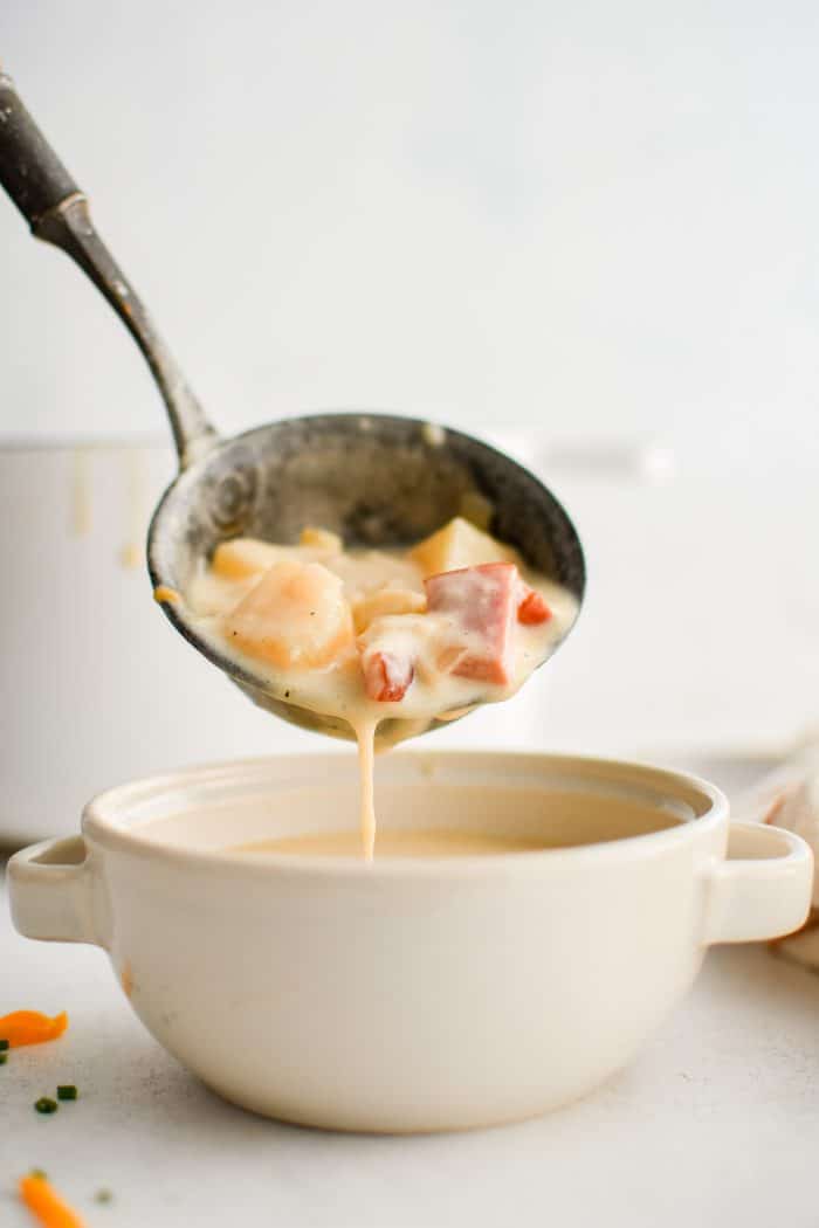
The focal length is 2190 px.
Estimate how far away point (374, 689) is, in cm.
45.6
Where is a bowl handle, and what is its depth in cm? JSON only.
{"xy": [56, 891], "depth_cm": 42.7}
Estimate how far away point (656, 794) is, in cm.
46.3
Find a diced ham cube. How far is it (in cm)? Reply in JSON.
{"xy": [479, 618], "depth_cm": 46.7}
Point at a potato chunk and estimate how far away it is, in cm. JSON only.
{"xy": [293, 618], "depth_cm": 46.3}
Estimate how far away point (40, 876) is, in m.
0.428
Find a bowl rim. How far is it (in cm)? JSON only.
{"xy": [406, 867], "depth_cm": 38.9}
